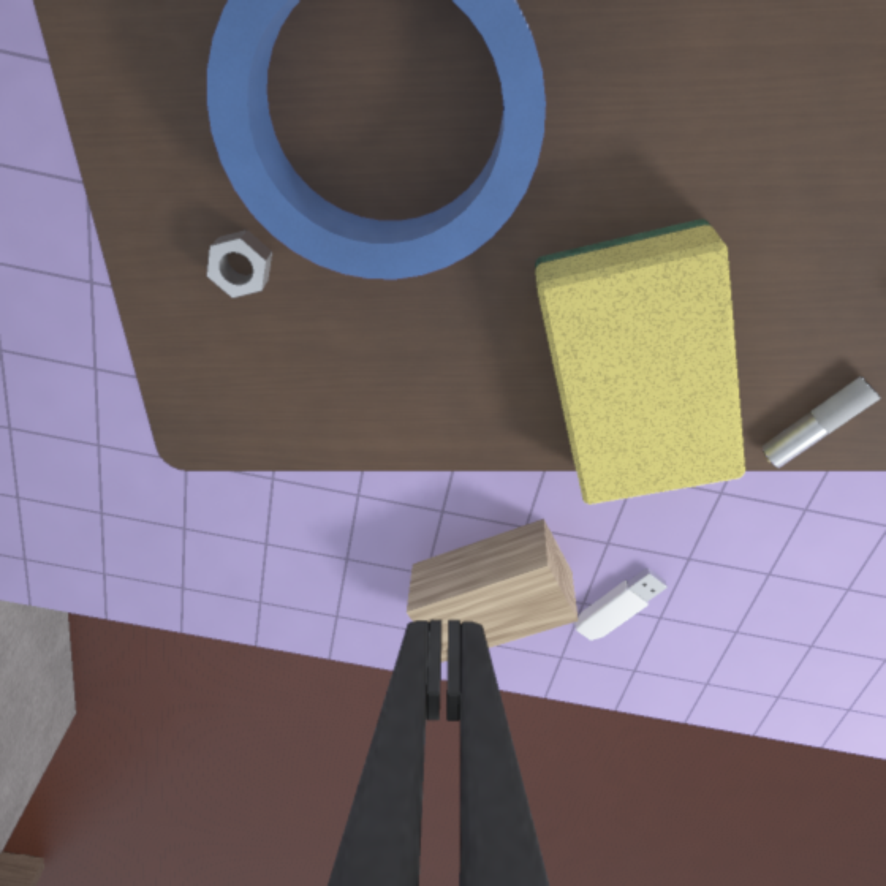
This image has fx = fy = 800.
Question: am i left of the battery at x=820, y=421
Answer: Yep

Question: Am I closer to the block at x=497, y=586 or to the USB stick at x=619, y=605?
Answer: The block

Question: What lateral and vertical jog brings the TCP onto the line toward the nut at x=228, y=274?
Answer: 8.0cm left, then 1.6cm up

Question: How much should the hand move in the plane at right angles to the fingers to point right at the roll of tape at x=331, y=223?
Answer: 3.9cm left, then 3.8cm up

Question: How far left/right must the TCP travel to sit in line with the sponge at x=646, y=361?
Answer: 6.6cm right

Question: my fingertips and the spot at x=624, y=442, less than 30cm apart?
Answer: Yep

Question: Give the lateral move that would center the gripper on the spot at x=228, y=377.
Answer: 8.7cm left

